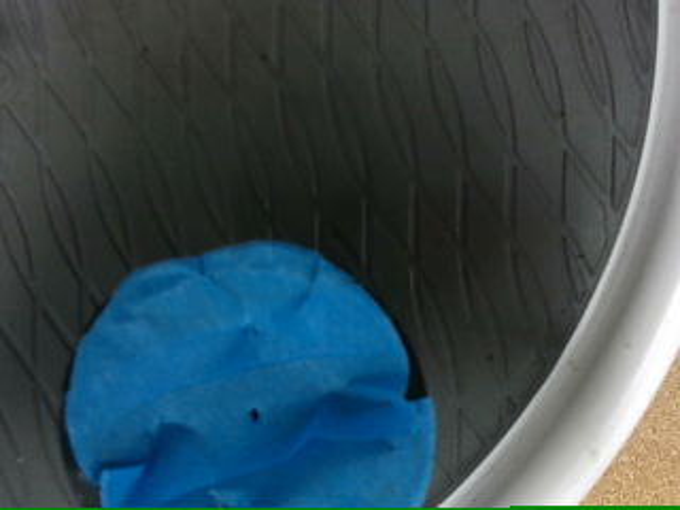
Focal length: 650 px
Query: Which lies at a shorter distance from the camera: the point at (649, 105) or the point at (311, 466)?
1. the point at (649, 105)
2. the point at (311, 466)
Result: 2. the point at (311, 466)
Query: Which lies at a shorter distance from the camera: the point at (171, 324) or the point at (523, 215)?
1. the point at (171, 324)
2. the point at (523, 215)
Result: 1. the point at (171, 324)
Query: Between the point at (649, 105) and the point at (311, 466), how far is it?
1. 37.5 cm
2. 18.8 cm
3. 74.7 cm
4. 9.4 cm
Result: 4. 9.4 cm
